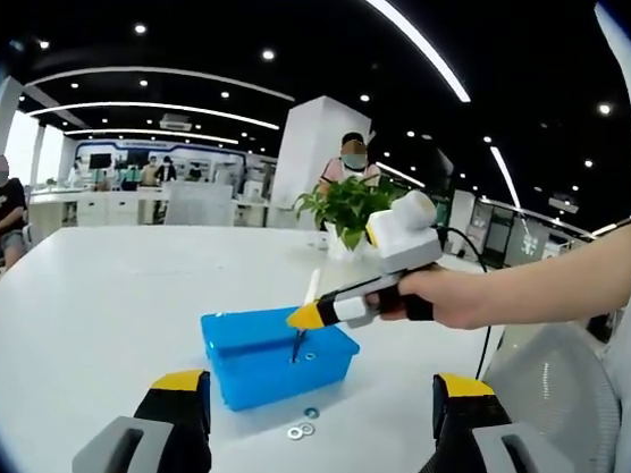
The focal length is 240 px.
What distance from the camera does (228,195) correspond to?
1.728 metres

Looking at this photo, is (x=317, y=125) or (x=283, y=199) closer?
(x=317, y=125)

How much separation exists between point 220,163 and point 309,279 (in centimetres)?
486.1

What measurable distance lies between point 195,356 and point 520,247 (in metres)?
5.735

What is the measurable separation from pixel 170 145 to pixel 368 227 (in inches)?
210.08

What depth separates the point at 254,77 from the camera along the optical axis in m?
2.830

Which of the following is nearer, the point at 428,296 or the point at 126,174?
the point at 428,296

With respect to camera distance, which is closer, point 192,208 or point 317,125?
point 192,208

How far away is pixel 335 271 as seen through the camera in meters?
0.734

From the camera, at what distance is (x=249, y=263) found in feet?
2.149

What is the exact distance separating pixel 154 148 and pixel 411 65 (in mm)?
4785

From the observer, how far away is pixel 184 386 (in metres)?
0.075

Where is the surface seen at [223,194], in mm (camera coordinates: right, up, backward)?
(-696, 326, -1697)

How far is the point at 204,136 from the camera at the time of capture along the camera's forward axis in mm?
4479

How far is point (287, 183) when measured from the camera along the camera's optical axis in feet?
11.091

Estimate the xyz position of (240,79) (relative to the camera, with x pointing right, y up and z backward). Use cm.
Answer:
(-112.8, 236.1, -289.1)

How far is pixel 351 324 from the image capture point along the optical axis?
0.241 meters

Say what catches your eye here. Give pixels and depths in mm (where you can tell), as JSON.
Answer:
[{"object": "container", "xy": [271, 361]}, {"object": "potted plant", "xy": [346, 208], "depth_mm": 784}]
